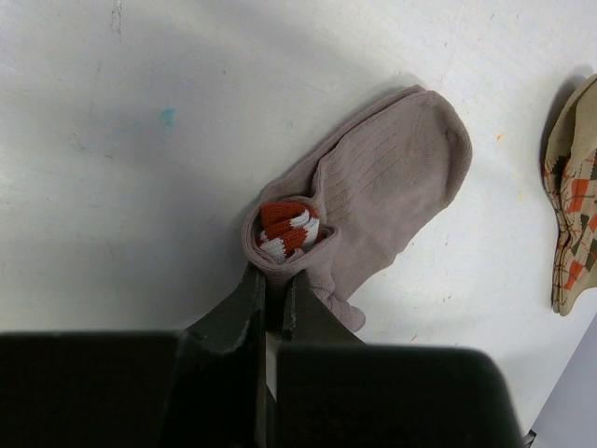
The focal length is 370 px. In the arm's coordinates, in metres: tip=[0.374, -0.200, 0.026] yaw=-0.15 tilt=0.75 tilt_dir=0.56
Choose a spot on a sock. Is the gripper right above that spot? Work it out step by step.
Sock: at (393, 167)
Spot straight below the gripper: (261, 253)
Error right in the image ~ 0.065 m
Error up in the image ~ 0.032 m
Image right, in the arm's axes = (cos(yaw), sin(yaw)) = (cos(-0.15), sin(-0.15)) = (0.989, -0.149)
Image up, in the arm's axes = (-sin(yaw), cos(yaw)) = (0.149, 0.989)
Move = error right * image right + error up * image up = 0.065 * (0.989, -0.149) + 0.032 * (0.149, 0.989) = (0.069, 0.022) m
Target = tip + move = (0.374, -0.200) + (0.069, 0.022) = (0.443, -0.178) m
Distance to move = sqrt(0.069**2 + 0.022**2) = 0.072 m
Lined up (within 0.02 m)? 0.072 >= 0.02, so no
